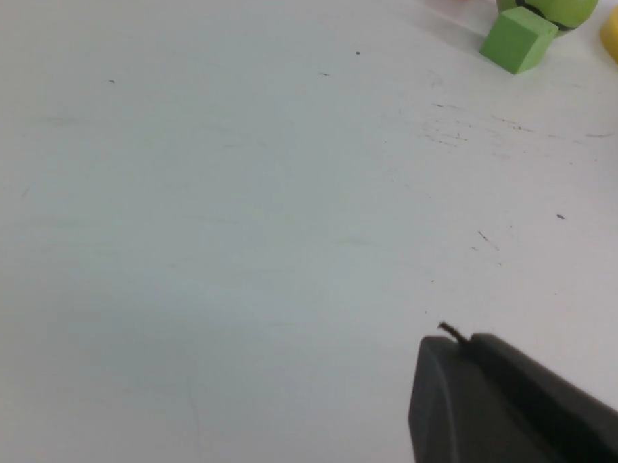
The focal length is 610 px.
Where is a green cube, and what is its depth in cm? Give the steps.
Pixel: (517, 39)
Edges: (493, 25), (543, 55)
Apparent span = sqrt((543 - 493)^2 + (55 - 25)^2) = 58 px
Real span ≈ 4.6 cm
Depth = focal length * real span / apparent span = 610 * 4.6 / 58 = 48.4 cm
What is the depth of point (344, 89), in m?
0.396
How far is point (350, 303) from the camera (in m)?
0.267
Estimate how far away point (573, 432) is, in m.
0.083
